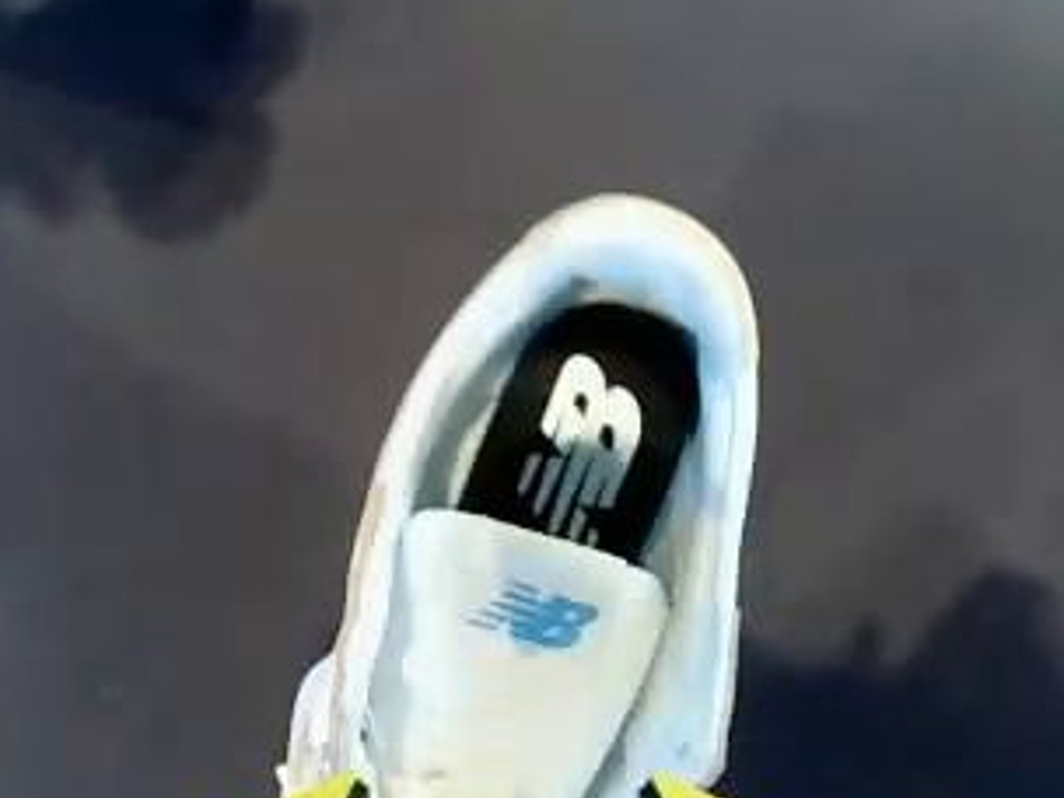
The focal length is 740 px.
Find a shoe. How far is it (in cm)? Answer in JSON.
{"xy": [533, 663], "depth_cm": 16.4}
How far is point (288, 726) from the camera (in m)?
0.258
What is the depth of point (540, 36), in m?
0.254
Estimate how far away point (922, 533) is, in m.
0.255
